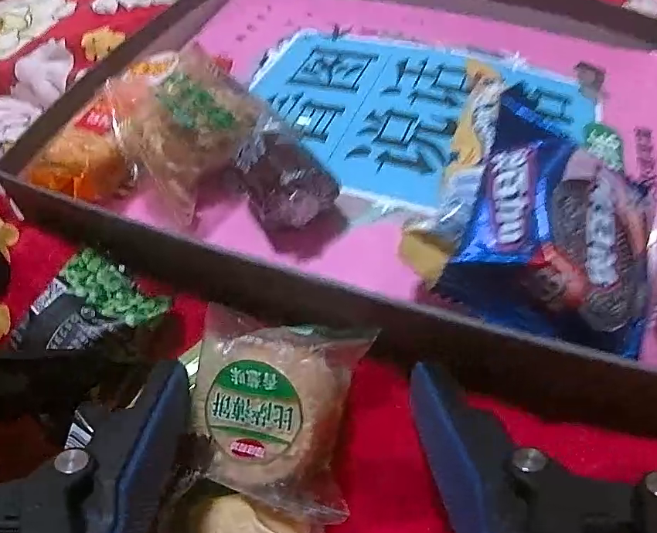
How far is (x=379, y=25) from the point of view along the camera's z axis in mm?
248

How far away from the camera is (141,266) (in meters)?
0.148

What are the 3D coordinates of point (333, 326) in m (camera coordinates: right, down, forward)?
(0.001, 0.016, 0.126)

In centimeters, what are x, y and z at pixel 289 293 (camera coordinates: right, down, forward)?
(-1.0, 0.7, 12.5)

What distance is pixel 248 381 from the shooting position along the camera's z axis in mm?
108

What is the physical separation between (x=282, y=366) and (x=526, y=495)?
0.200 feet

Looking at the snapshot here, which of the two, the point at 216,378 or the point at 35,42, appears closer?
the point at 216,378

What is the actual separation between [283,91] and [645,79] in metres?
0.197

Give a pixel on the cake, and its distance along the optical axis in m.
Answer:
[274, 408], 0.105 m

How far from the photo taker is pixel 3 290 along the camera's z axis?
0.515 ft

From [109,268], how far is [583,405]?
15.0cm

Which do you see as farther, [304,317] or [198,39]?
[198,39]

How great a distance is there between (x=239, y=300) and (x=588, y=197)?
103 millimetres

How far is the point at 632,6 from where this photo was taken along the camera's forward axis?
0.906ft

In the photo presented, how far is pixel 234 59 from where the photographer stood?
0.238 metres

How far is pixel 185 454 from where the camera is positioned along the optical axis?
10.3cm

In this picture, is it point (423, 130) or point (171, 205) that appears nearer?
point (171, 205)

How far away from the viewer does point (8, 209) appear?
0.550 ft
